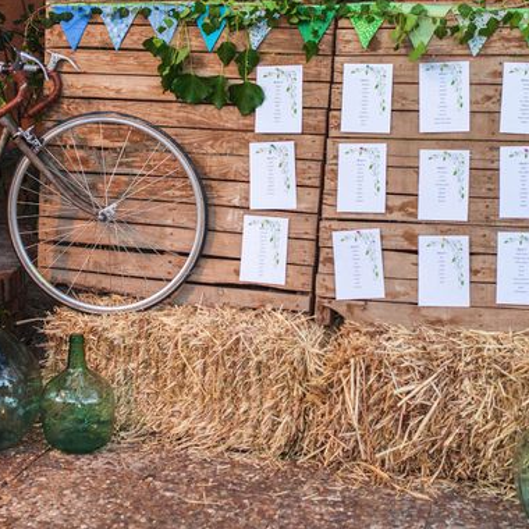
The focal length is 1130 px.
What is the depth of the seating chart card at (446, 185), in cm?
441.0
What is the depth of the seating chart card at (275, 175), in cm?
462.5
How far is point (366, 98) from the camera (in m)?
4.465
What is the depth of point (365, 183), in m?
4.492
